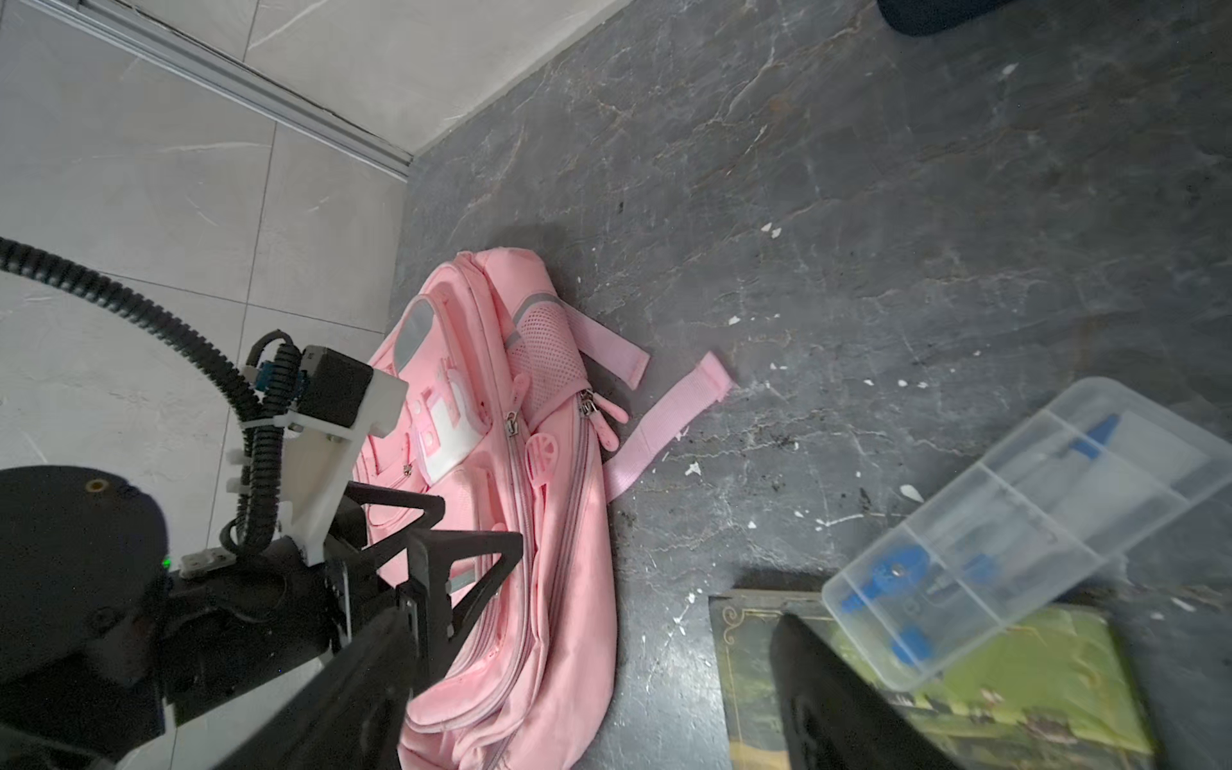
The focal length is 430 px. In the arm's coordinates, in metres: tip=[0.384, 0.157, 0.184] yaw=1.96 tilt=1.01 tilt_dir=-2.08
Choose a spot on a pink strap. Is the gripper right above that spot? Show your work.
Pink strap: at (708, 383)
Spot straight below the gripper: (830, 557)
Gap right in the image ~ -0.057 m
Gap up in the image ~ 0.093 m
Image right, in the arm's axes = (cos(yaw), sin(yaw)) = (cos(1.96), sin(1.96)) = (-0.379, 0.925)
Image up, in the arm's axes = (-sin(yaw), cos(yaw)) = (-0.925, -0.379)
Move = gap right * image right + gap up * image up = -0.057 * (-0.379, 0.925) + 0.093 * (-0.925, -0.379) = (-0.064, -0.088) m
Goal = tip + move = (0.384, 0.157) + (-0.064, -0.088) = (0.320, 0.069) m
Distance to move = sqrt((-0.064)**2 + (-0.088)**2) = 0.109 m
Lined up (within 0.02 m)? 0.109 >= 0.02, so no
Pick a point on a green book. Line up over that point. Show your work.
Green book: at (1037, 704)
Spot straight below the gripper: (830, 557)
Gap right in the image ~ 0.065 m
Gap up in the image ~ -0.042 m
Image right, in the arm's axes = (cos(yaw), sin(yaw)) = (cos(1.96), sin(1.96)) = (-0.379, 0.925)
Image up, in the arm's axes = (-sin(yaw), cos(yaw)) = (-0.925, -0.379)
Move = gap right * image right + gap up * image up = 0.065 * (-0.379, 0.925) + (-0.042) * (-0.925, -0.379) = (0.014, 0.076) m
Goal = tip + move = (0.384, 0.157) + (0.014, 0.076) = (0.398, 0.233) m
Distance to move = sqrt(0.014**2 + 0.076**2) = 0.077 m
Lined up to begin with (within 0.02 m)? 0.077 >= 0.02, so no
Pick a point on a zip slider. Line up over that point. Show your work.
Zip slider: at (609, 442)
Spot straight below the gripper: (830, 557)
Gap right in the image ~ -0.134 m
Gap up in the image ~ 0.065 m
Image right, in the arm's axes = (cos(yaw), sin(yaw)) = (cos(1.96), sin(1.96)) = (-0.379, 0.925)
Image up, in the arm's axes = (-sin(yaw), cos(yaw)) = (-0.925, -0.379)
Move = gap right * image right + gap up * image up = -0.134 * (-0.379, 0.925) + 0.065 * (-0.925, -0.379) = (-0.009, -0.149) m
Goal = tip + move = (0.384, 0.157) + (-0.009, -0.149) = (0.375, 0.008) m
Distance to move = sqrt((-0.009)**2 + (-0.149)**2) = 0.149 m
Lined up to begin with (within 0.02 m)? 0.149 >= 0.02, so no
